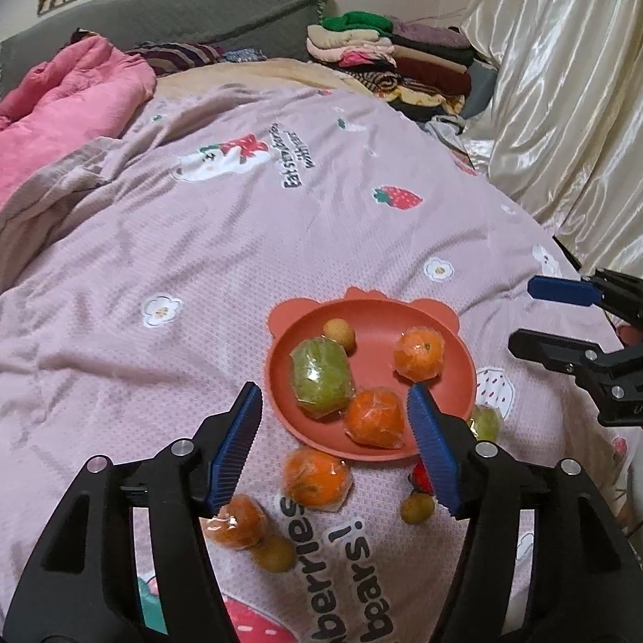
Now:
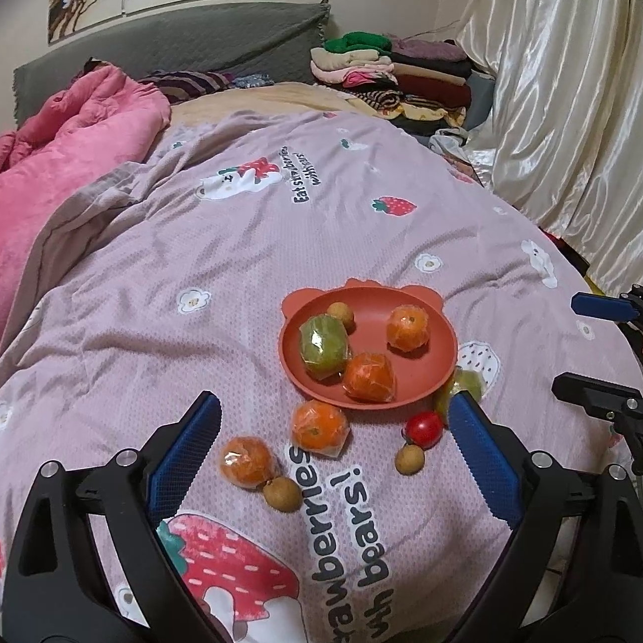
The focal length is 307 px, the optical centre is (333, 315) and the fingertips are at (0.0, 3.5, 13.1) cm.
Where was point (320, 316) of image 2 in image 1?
[317, 339]
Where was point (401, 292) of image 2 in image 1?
[411, 307]
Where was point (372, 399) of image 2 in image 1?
[380, 445]
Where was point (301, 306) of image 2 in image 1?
[292, 322]
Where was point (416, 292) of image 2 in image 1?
[428, 307]
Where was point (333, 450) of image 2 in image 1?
[333, 505]
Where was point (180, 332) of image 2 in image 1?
[144, 356]
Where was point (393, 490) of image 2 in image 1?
[398, 541]
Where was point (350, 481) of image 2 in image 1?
[351, 536]
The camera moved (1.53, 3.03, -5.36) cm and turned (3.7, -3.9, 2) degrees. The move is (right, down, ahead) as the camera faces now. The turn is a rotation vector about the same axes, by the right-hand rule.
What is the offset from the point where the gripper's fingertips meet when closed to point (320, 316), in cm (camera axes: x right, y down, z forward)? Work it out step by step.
In image 1: (317, 339)
Lens distortion: small
Corrected for the turn = (317, 339) rotated by (-3.7, 3.9, -2) degrees = (339, 359)
Disparity in y = 359 - 316 = 43 px
Pixels from centre = 359 - 315 = 44 px
Depth = (focal length · move down - pixels from centre · move ahead) / disparity = (307 · 3.03 - 44 · (-5.36)) / 43 = (930.21 - (-235.84)) / 43 = 1166.05 / 43 = 27.1 cm
Right of the camera = (x - centre x) · depth / focal length = (320 - 333) · 27.1 / 307 = -1.1 cm
Down from the camera = (y - centre y) · depth / focal length = (316 - 315) · 27.1 / 307 = 0.1 cm
From the fingertips = (right, down, depth) - fingertips = (-1.1, 0.1, 27.1) - (0.0, 3.5, 13.1) = (-1.1, -3.4, 14.0) cm
Between the fingers? no
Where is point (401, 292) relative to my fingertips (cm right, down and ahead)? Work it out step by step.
In image 1: (411, 307)
Lens distortion: small
Corrected for the turn = (411, 307) rotated by (-3.7, 3.9, -2) degrees = (434, 324)
Disparity in x = 434 - 401 = 33 px
Pixels from centre = 434 - 333 = 101 px
Depth = (focal length · move right - pixels from centre · move ahead) / disparity = (307 · 1.53 - 101 · (-5.36)) / 33 = (469.71 - (-541.36)) / 33 = 1011.07 / 33 = 30.6 cm
Right of the camera ≈ 6.9 cm
Down from the camera ≈ -2.4 cm
From the fingertips = (right, down, depth) - fingertips = (6.9, -2.4, 30.6) - (0.0, 3.5, 13.1) = (6.9, -5.9, 17.5) cm
Between the fingers? no
